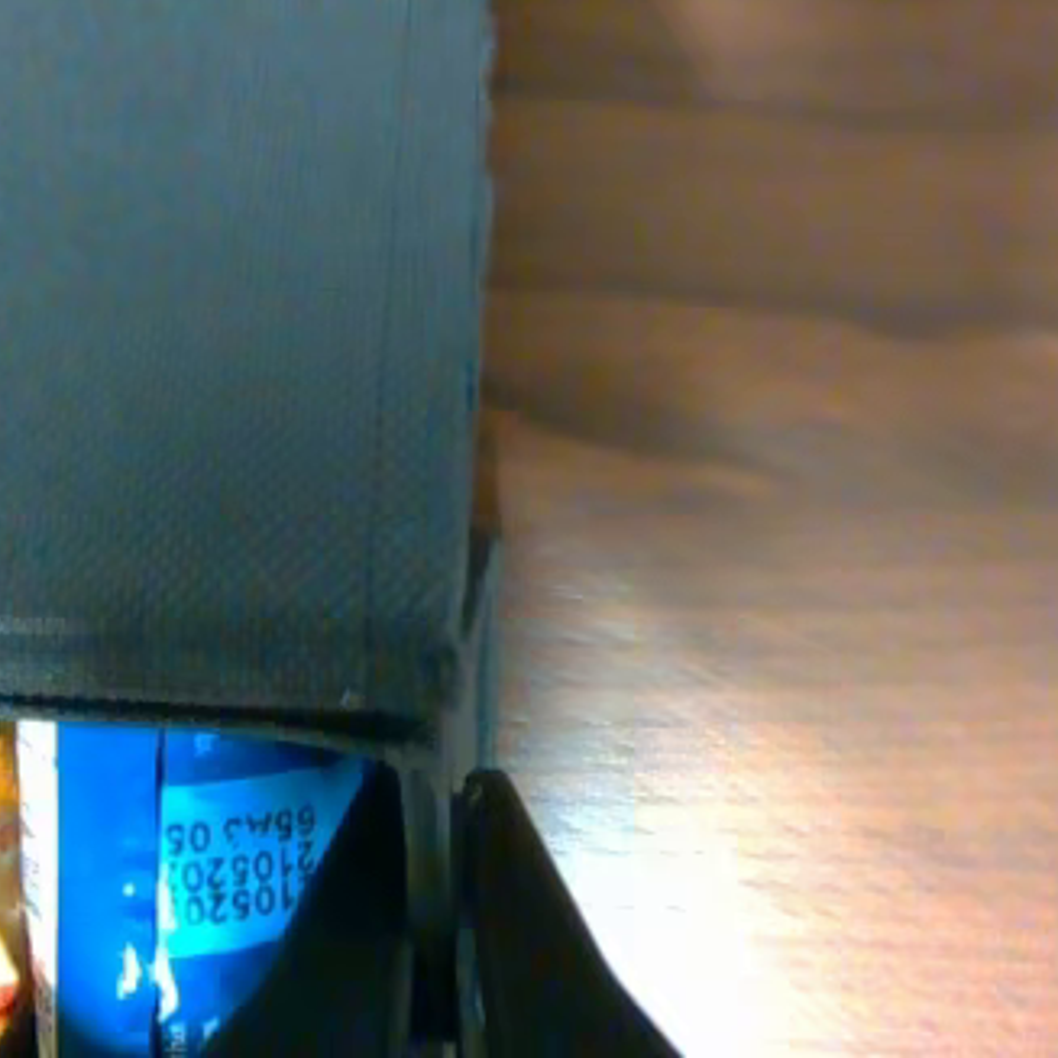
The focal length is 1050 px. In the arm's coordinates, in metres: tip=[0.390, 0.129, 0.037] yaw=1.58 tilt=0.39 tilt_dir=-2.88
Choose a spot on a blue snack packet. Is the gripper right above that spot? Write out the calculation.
Blue snack packet: pixel (179, 816)
Where the gripper would land: (454, 706)
Error right in the picture ~ -0.022 m
Error up in the picture ~ 0.003 m
Picture right, in the arm's axes = (cos(yaw), sin(yaw)) = (cos(1.58), sin(1.58)) = (-0.009, 1.000)
Picture up, in the arm's axes = (-sin(yaw), cos(yaw)) = (-1.000, -0.009)
Move = error right * picture right + error up * picture up = -0.022 * (-0.009, 1.000) + 0.003 * (-1.000, -0.009) = (-0.003, -0.022) m
Target = tip + move = (0.390, 0.129) + (-0.003, -0.022) = (0.387, 0.107) m
Distance to move = sqrt((-0.003)**2 + (-0.022)**2) = 0.022 m
Lined up (within 0.02 m)? 0.022 >= 0.02, so no
